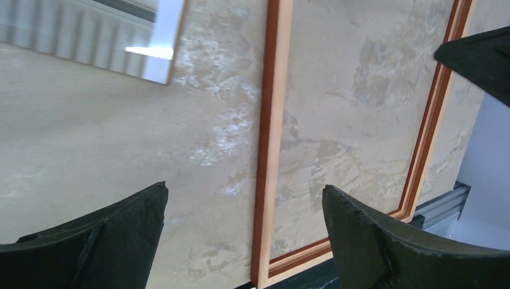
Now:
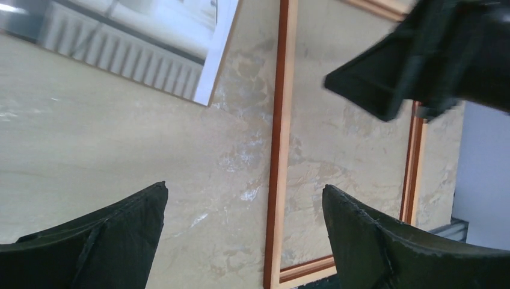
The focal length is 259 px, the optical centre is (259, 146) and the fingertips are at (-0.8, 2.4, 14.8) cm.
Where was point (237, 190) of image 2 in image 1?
[216, 186]
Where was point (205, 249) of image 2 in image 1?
[180, 254]
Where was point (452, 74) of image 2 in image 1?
out of view
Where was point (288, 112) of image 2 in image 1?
[282, 85]
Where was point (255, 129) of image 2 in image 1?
[237, 108]
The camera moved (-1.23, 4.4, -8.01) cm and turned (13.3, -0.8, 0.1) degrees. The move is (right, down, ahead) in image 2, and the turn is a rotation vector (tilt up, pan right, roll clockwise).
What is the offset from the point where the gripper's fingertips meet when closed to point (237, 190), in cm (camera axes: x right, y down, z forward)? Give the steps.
In image 1: (216, 186)
Lens distortion: small
With the camera's turn undone = (216, 186) rotated by (-13.3, 0.8, -0.1) degrees = (217, 251)
Parallax in y = 251 - 190 = 61 px
Pixels from centre = 251 - 146 = 105 px
Depth = (focal length · move down - pixels from centre · move ahead) / parallax = (259 · 4.4 - 105 · (-8.01)) / 61 = (1139.6 - (-841.05)) / 61 = 1980.65 / 61 = 32.5 cm
Right of the camera = (x - centre x) · depth / focal length = (237 - 259) · 32.5 / 259 = -2.8 cm
Down from the camera = (y - centre y) · depth / focal length = (190 - 146) · 32.5 / 259 = 5.5 cm
From the fingertips = (right, down, depth) - fingertips = (-2.8, 5.5, 32.5) - (-0.8, 2.4, 14.8) = (-2.0, 3.1, 17.7) cm
If I closed now, would that point be between the fingertips? no
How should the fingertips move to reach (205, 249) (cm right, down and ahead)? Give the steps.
In image 1: (180, 254)
Lens distortion: small
With the camera's turn undone = (180, 254) rotated by (-13.3, 0.8, -0.1) degrees = (174, 333)
Parallax in y = 333 - 249 = 84 px
Pixels from centre = 333 - 146 = 187 px
Depth = (focal length · move down - pixels from centre · move ahead) / parallax = (259 · 4.4 - 187 · (-8.01)) / 84 = (1139.6 - (-1497.87)) / 84 = 2637.47 / 84 = 31.4 cm
Right of the camera = (x - centre x) · depth / focal length = (205 - 259) · 31.4 / 259 = -6.5 cm
Down from the camera = (y - centre y) · depth / focal length = (249 - 146) · 31.4 / 259 = 12.5 cm
From the fingertips = (right, down, depth) - fingertips = (-6.5, 12.5, 31.4) - (-0.8, 2.4, 14.8) = (-5.7, 10.1, 16.6) cm
If I closed now, would that point be between the fingertips? no
